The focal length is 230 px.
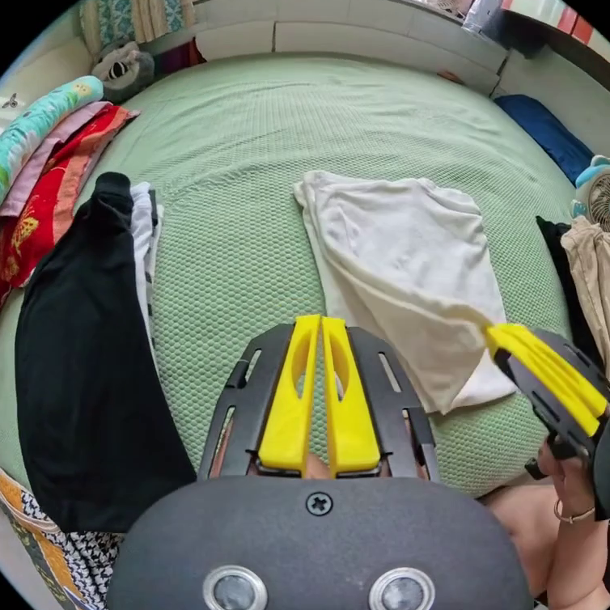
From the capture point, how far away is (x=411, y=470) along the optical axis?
0.051 meters

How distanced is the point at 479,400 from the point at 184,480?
0.339 meters

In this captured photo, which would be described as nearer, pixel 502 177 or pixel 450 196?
pixel 450 196

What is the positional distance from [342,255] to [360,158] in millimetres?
214

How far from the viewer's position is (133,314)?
0.178m

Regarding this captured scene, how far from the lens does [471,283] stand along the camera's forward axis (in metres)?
0.250

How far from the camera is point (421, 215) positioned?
27.1 cm

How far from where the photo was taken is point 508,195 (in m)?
0.324

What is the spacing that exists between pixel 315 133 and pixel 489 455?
1.842 feet

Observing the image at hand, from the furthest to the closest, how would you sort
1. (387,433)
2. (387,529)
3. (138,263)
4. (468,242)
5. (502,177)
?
(502,177)
(468,242)
(138,263)
(387,433)
(387,529)

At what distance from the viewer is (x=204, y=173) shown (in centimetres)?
31.1

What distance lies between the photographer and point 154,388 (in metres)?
0.175

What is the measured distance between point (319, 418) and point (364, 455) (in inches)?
6.84

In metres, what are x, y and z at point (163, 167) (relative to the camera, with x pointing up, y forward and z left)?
(0.262, 0.339, 0.265)

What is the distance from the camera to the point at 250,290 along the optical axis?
244 millimetres

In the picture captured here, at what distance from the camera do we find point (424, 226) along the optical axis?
0.876ft

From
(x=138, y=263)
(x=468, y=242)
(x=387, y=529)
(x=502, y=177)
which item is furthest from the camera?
(x=502, y=177)

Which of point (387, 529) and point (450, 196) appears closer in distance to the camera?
point (387, 529)

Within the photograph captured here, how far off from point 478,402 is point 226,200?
1.356 ft

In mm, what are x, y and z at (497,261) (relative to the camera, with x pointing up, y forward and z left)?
(76, 268, -292)

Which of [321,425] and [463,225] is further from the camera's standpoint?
[463,225]

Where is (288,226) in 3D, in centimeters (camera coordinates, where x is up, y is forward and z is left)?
(9.6, 27.3, 2.1)

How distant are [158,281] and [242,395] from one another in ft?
0.785
